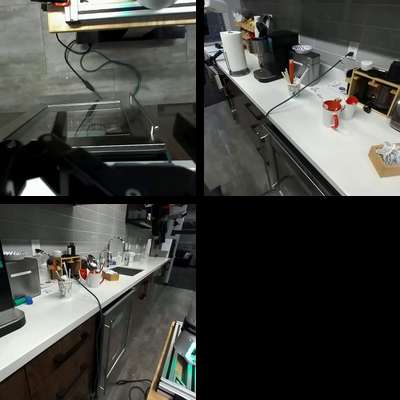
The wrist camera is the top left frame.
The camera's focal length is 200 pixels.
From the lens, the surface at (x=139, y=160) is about 563 millimetres away.
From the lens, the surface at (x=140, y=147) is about 572 millimetres away.
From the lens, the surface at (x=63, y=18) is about 536 millimetres away.
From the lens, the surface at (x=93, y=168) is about 84 millimetres away.
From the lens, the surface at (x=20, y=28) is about 1204 millimetres away.
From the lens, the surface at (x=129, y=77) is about 1236 millimetres away.
